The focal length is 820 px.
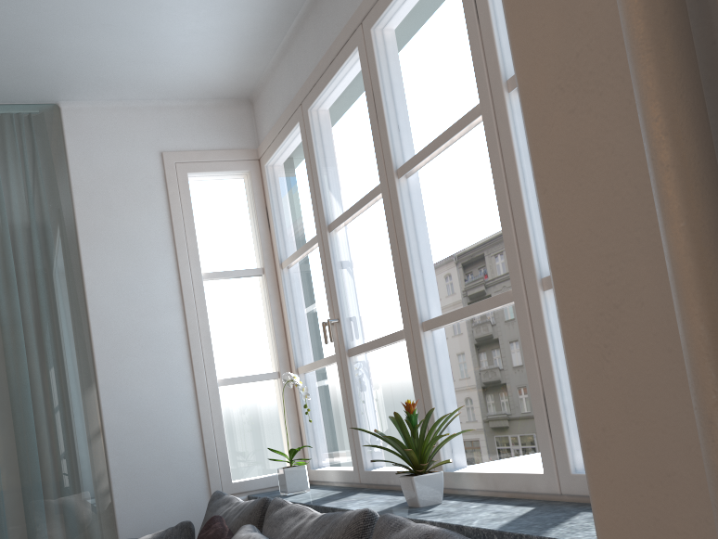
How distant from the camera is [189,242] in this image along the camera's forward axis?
158 inches

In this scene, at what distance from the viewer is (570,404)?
1764cm

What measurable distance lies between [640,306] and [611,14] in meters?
0.16

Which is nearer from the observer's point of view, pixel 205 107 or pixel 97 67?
pixel 97 67

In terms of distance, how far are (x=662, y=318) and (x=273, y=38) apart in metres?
3.45

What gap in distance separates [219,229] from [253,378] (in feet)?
92.8

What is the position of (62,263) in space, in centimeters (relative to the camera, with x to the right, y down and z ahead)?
(-138, -3, 377)

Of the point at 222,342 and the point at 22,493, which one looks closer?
the point at 22,493

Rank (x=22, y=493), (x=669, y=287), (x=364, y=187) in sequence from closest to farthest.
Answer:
(x=669, y=287) → (x=22, y=493) → (x=364, y=187)

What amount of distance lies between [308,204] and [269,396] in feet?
27.2

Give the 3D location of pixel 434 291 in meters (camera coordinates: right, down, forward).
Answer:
(3.14, 0.95, 34.50)

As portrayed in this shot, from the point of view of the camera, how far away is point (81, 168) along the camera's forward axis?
3907 millimetres

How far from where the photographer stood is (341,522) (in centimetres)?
199

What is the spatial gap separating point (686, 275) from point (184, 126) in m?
3.96

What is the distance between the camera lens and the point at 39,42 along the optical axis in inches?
132

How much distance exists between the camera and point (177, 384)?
3843mm

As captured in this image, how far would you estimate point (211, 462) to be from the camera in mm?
3808

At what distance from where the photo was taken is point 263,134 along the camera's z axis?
13.7ft

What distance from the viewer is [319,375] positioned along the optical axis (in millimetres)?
34669

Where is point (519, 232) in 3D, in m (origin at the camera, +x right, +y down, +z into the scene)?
(0.42, -0.09, 2.21)

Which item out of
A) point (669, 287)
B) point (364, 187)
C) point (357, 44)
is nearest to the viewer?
point (669, 287)

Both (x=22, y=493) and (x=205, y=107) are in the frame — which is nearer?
(x=22, y=493)

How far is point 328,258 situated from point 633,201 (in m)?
3.02
